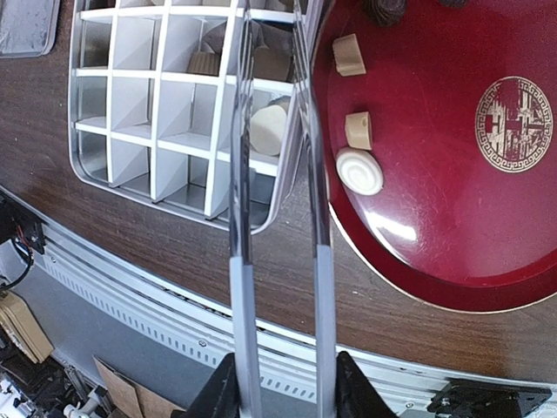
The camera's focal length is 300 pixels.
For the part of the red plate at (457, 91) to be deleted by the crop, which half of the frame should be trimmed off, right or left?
right

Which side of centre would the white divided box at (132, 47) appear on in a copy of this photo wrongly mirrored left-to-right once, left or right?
right

